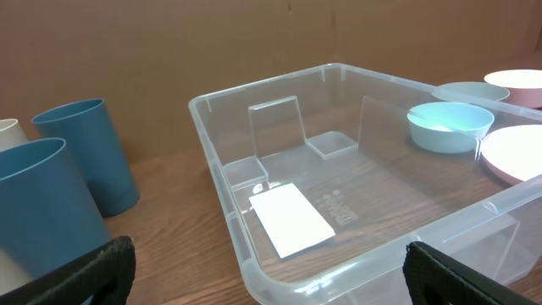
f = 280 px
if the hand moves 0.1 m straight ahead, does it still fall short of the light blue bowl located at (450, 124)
Yes

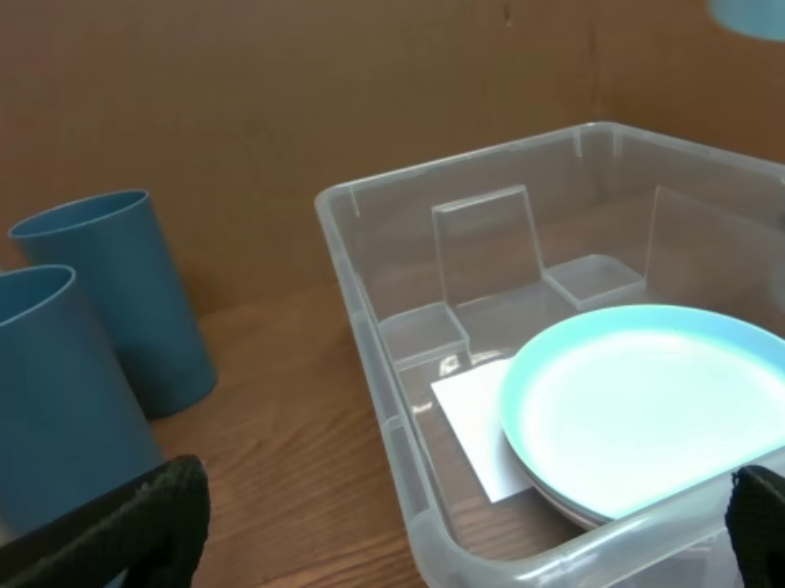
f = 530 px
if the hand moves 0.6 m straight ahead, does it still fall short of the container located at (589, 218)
No

